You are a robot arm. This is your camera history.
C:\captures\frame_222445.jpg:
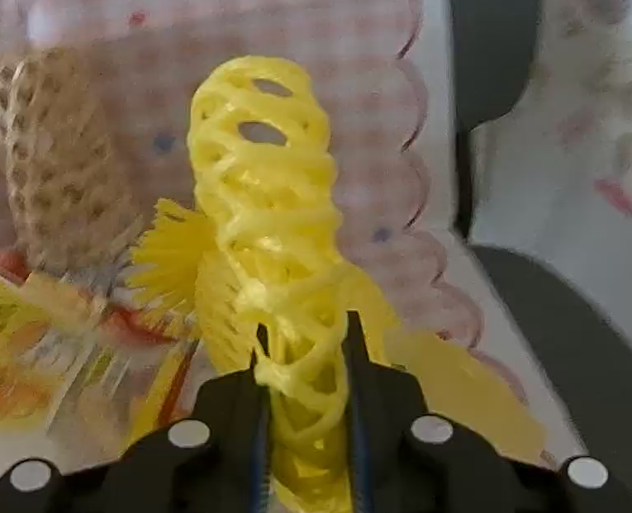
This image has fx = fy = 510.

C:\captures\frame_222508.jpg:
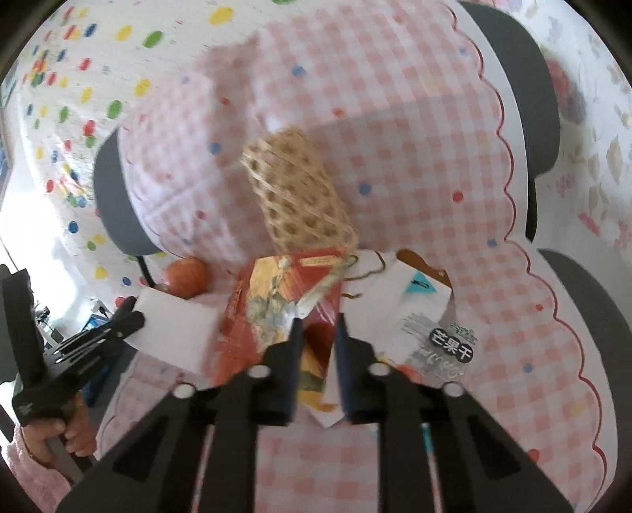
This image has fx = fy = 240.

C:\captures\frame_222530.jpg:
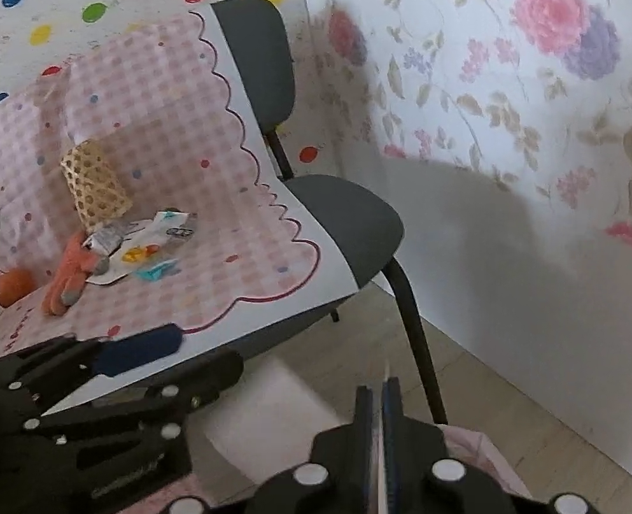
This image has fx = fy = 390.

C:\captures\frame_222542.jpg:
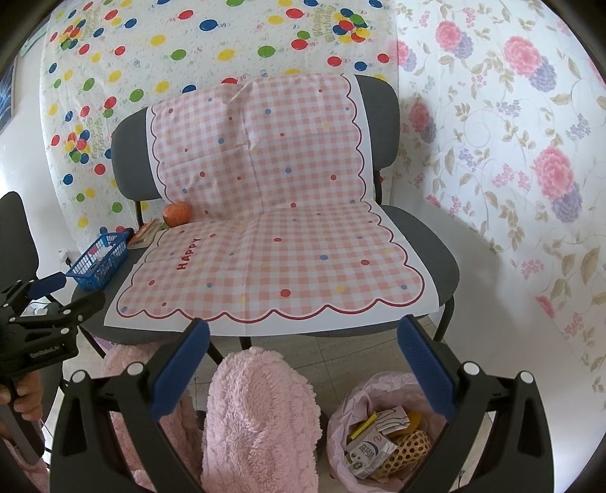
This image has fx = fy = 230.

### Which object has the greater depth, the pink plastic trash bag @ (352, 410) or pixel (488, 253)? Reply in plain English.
Between pixel (488, 253) and the pink plastic trash bag @ (352, 410), the one that lies farther from the camera is pixel (488, 253).

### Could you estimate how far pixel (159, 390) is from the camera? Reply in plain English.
The camera sees pixel (159, 390) at a depth of 5.7 cm.

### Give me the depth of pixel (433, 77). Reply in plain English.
Looking through the camera, pixel (433, 77) is about 46.9 cm away.

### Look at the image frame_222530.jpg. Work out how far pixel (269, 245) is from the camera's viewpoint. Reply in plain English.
Looking through the camera, pixel (269, 245) is about 41.9 cm away.

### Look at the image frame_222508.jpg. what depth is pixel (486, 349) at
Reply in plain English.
Along the camera's viewing axis, pixel (486, 349) is 16.3 cm out.

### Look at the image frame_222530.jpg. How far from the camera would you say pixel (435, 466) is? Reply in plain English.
Pixel (435, 466) lies at roughly 7.3 cm from the camera.

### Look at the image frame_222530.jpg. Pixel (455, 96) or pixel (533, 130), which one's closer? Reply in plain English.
Depth-wise, of pixel (533, 130) and pixel (455, 96), the nearer is pixel (533, 130).

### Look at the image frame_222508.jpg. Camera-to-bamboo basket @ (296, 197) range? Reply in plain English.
Measured from the camera, the bamboo basket @ (296, 197) is 20.7 cm away.

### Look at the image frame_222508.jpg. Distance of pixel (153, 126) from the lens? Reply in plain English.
The photo places pixel (153, 126) at a depth of 25.9 cm.

